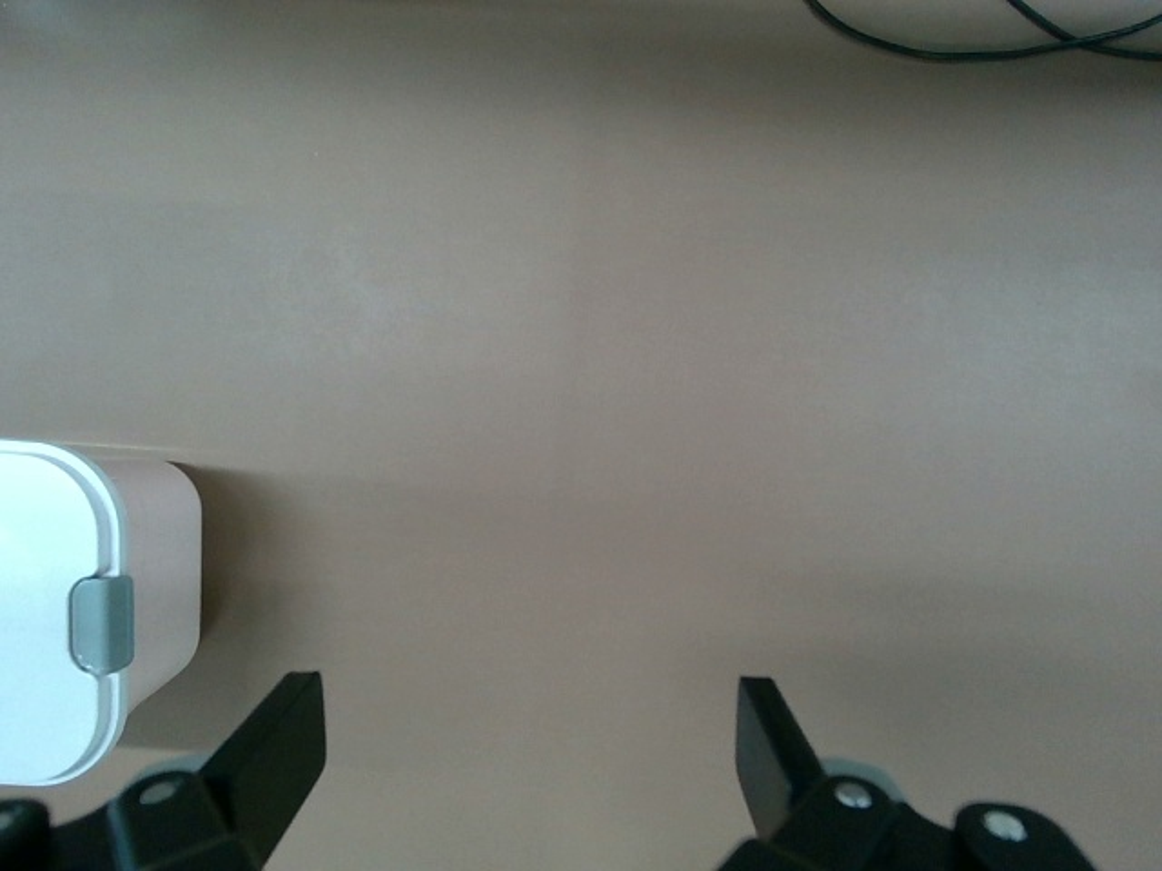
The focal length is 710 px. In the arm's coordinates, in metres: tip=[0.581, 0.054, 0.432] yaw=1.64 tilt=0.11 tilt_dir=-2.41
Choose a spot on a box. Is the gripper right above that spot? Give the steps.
Box: at (73, 606)
Spot straight below the gripper: (603, 493)
Error right in the picture ≈ -0.340 m
Error up in the picture ≈ -0.052 m
Picture right, in the arm's axes = (cos(yaw), sin(yaw)) = (cos(1.64), sin(1.64)) = (-0.069, 0.998)
Picture up, in the arm's axes = (-sin(yaw), cos(yaw)) = (-0.998, -0.069)
Move = error right × picture right + error up × picture up = -0.340 × (-0.069, 0.998) + (-0.052) × (-0.998, -0.069) = (0.075, -0.336) m
Goal = tip + move = (0.581, 0.054) + (0.075, -0.336) = (0.656, -0.282) m
Length of the move = √(0.075² + (-0.336)²) = 0.344 m
Lined up (within 0.02 m)? 0.344 ≥ 0.02, so no
